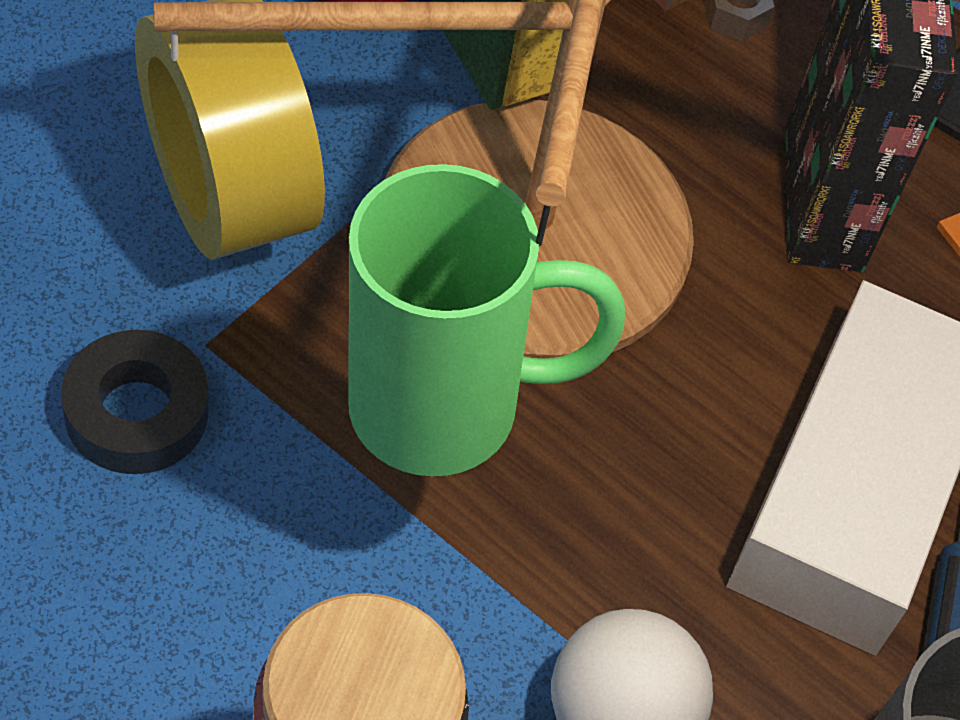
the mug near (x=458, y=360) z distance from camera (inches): 27.6
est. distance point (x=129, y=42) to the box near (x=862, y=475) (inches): 17.1
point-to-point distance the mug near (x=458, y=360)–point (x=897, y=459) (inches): 10.1
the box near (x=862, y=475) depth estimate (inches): 33.8
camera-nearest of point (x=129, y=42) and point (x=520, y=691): point (x=520, y=691)
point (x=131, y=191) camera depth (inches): 37.7
